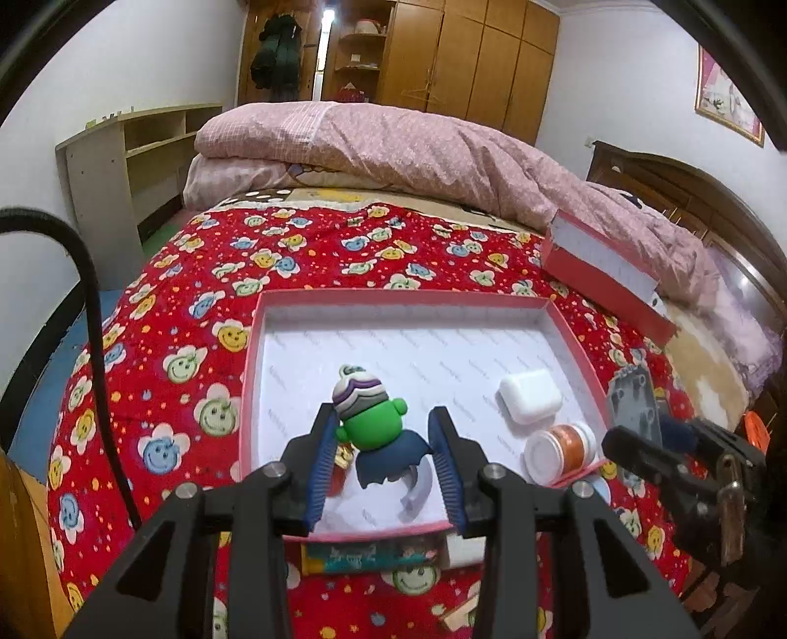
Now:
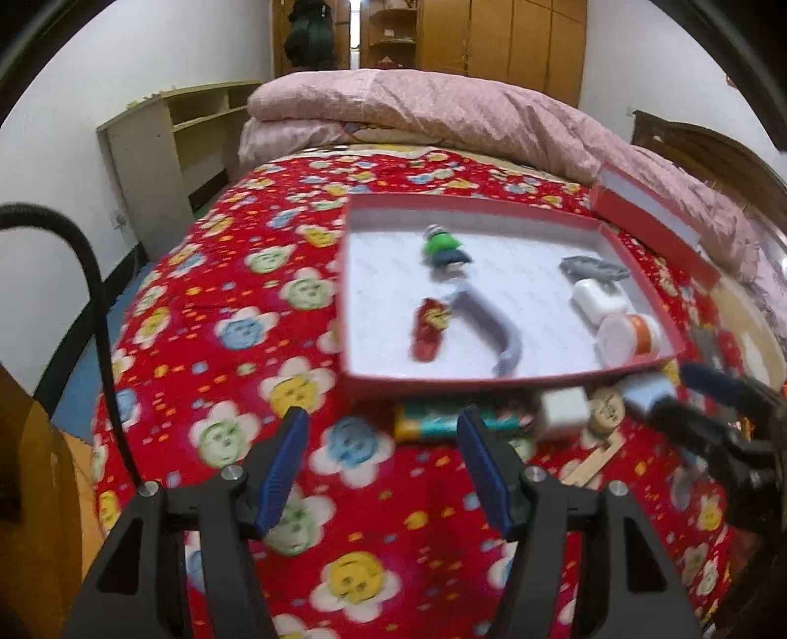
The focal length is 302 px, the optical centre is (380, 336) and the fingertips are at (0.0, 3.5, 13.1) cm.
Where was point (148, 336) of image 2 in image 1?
[81, 440]
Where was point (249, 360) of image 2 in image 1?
[169, 484]
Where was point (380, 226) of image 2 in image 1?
[298, 323]
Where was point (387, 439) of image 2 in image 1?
[296, 570]
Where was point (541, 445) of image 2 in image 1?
[447, 572]
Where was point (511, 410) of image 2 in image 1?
[415, 547]
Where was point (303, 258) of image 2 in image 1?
[214, 371]
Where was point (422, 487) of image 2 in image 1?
[329, 609]
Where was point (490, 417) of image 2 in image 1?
[393, 555]
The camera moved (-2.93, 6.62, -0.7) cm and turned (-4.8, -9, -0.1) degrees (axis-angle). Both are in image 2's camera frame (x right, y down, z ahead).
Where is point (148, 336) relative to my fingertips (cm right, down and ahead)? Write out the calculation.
Match in image 1: (81, 440)
Lens distortion: too large to triangulate
Estimated depth: about 17.8 cm
Right of the camera: about -17.6 cm
Down from the camera: about 0.0 cm
Offset = (right, down, depth) - fingertips = (-17.6, 0.0, 17.8) - (0.0, 3.5, 13.1) = (-17.6, -3.5, 4.7) cm
Would closing now pinch that exact spot? no
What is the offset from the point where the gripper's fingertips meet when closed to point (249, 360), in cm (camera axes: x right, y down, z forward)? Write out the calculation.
Match in image 1: (169, 484)
Lens distortion: too large to triangulate
Estimated depth: about 17.1 cm
Right of the camera: about -8.0 cm
Down from the camera: about 1.4 cm
Offset = (right, down, depth) - fingertips = (-8.0, 1.4, 17.1) - (0.0, 3.5, 13.1) = (-8.0, -2.1, 4.0) cm
Would closing now pinch that exact spot? no
